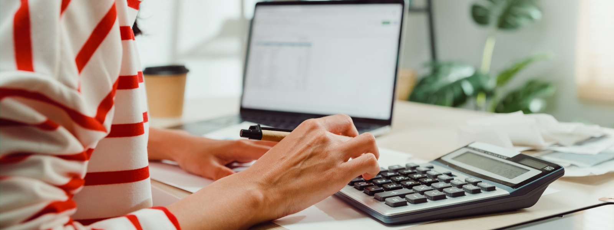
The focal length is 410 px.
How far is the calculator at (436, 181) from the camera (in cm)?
43.5
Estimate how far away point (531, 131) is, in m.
0.697
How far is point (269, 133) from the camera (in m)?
0.478
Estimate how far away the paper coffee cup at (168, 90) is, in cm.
95.9
